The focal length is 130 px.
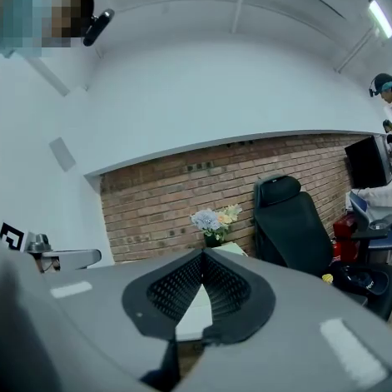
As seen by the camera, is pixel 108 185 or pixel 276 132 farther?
pixel 108 185

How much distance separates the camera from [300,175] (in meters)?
0.841

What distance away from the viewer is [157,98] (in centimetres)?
74.6

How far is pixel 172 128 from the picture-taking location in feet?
2.402

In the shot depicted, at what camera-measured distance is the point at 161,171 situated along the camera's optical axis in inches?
34.21

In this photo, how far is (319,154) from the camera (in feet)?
2.789

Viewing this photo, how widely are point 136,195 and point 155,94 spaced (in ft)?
2.460

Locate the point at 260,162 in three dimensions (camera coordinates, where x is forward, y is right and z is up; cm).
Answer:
(85.9, 48.4, 24.8)

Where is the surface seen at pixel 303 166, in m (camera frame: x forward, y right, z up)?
(0.846, 0.916, 0.235)

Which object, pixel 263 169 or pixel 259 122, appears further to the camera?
pixel 263 169

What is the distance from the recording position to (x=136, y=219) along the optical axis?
84.5 cm

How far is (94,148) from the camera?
2.392ft

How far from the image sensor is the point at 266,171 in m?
0.853

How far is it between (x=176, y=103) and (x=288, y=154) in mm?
970

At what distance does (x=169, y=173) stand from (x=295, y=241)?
89.7 centimetres

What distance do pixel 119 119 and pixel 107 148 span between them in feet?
0.763

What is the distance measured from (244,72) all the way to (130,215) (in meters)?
1.508

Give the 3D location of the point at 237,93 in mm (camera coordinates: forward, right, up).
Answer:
(745, 308, 772)

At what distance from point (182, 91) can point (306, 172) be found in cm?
120.4

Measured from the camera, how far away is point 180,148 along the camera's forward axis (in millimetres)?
755
